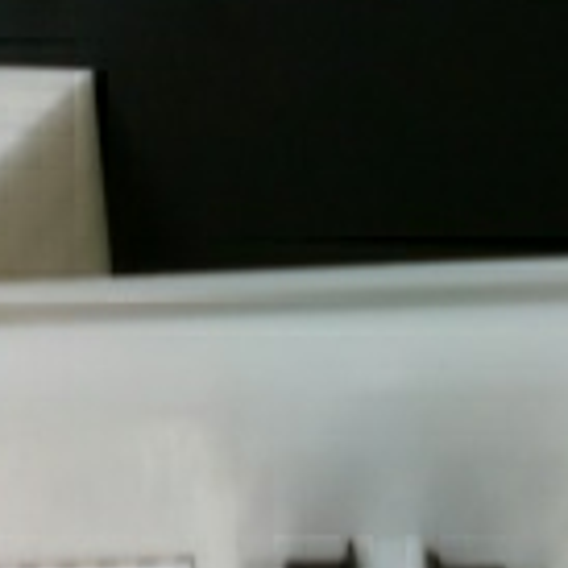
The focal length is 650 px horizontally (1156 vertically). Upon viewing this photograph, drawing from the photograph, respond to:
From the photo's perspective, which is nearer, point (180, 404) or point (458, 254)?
point (180, 404)

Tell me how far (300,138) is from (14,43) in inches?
2.18

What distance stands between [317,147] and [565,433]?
0.05 metres

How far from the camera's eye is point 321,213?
5.07 inches

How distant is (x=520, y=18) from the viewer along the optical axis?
0.12 m

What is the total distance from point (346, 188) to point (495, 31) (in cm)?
3.2

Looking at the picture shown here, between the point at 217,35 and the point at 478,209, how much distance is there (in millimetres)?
53

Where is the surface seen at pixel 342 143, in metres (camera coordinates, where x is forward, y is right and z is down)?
(0.125, 0.011, -0.015)

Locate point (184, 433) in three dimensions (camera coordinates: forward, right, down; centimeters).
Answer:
(10.7, -1.6, 1.3)

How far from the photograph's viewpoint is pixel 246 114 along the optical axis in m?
0.13

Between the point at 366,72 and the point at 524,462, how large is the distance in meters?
0.05

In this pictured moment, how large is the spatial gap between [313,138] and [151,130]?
0.03 m

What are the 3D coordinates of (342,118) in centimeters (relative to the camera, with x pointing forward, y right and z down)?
(12.4, 1.1, -1.8)

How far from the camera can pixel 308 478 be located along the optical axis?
0.11 m

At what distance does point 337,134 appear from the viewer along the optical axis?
0.12m

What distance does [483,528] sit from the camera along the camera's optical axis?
0.11 metres

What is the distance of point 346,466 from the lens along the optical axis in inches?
4.21

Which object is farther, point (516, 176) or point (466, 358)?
point (516, 176)

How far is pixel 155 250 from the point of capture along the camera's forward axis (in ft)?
0.45

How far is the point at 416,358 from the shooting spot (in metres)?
0.10

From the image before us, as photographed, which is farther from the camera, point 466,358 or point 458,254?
point 458,254
